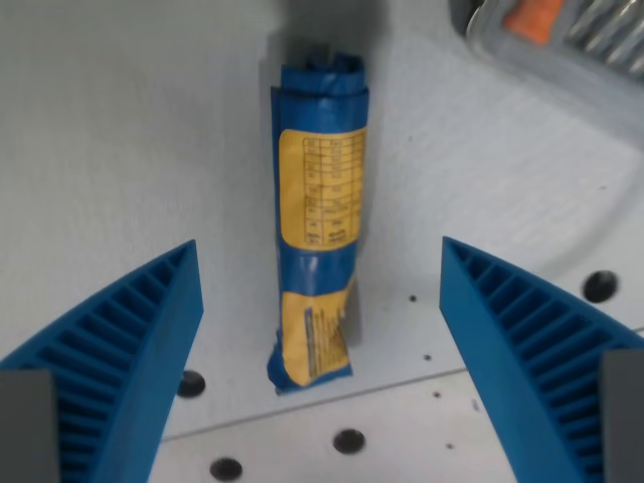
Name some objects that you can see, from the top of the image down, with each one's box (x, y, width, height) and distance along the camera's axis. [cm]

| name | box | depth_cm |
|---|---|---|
| clear plastic case | [466, 0, 178, 146] | 23.4 |
| blue rolled plastic packet | [268, 54, 100, 337] | 22.1 |

